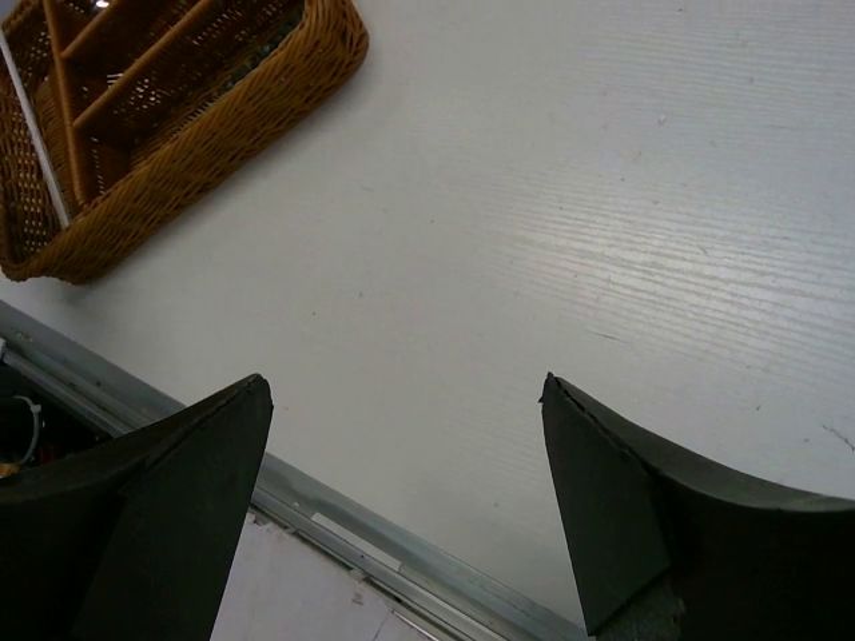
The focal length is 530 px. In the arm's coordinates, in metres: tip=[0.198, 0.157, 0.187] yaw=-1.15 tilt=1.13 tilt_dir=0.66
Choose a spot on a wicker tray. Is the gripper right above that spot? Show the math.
Wicker tray: at (197, 140)
Going straight down, the gripper lands at: (550, 408)
Offset right in the picture: about -0.246 m
Offset up in the picture: about 0.198 m
Picture right, in the arm's axes = (cos(yaw), sin(yaw)) = (cos(-1.15), sin(-1.15)) = (0.408, -0.913)
Picture up, in the arm's axes = (-sin(yaw), cos(yaw)) = (0.913, 0.408)
Move = offset right * picture right + offset up * picture up = -0.246 * (0.408, -0.913) + 0.198 * (0.913, 0.408) = (0.080, 0.305) m
New position = tip + move = (0.198, 0.157) + (0.080, 0.305) = (0.278, 0.462) m
Length of the move = sqrt(0.080^2 + 0.305^2) = 0.315 m
Lined up (within 0.02 m)? 0.315 >= 0.02, so no
